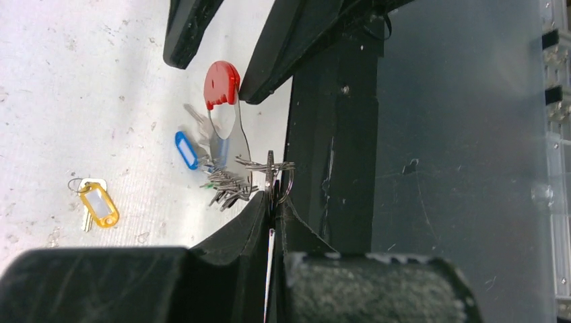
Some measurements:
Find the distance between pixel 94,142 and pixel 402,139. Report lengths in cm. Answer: About 39.7 centimetres.
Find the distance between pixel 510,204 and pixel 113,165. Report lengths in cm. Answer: About 59.3 centimetres.
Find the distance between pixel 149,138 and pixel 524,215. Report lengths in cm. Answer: About 59.9 centimetres.
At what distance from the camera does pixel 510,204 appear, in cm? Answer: About 48.5 centimetres.
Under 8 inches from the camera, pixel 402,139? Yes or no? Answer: No.
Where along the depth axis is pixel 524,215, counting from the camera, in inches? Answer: About 19.4 inches.
